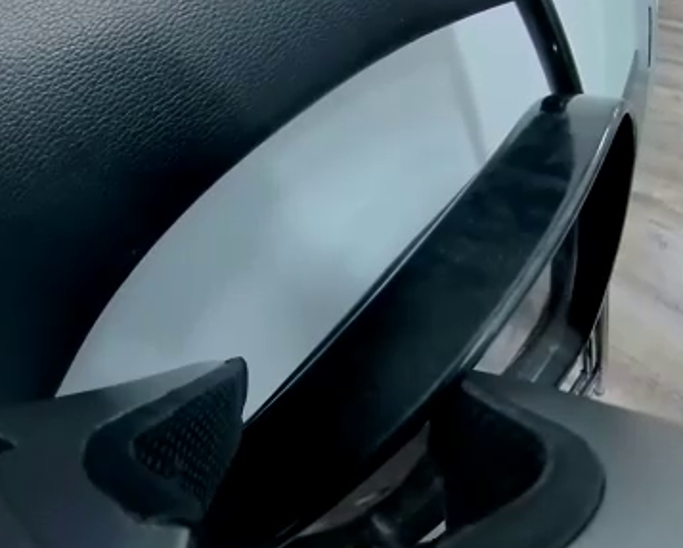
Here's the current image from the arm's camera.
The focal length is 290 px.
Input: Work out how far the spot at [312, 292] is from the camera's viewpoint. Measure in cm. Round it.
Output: about 23 centimeters
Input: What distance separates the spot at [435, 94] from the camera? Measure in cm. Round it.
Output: about 20 centimeters
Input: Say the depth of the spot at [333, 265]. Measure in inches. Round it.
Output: about 9 inches
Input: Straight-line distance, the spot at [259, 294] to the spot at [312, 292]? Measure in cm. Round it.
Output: about 4 centimeters
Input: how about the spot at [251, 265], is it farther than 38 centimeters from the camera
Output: no
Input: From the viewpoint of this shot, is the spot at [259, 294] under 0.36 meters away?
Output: yes
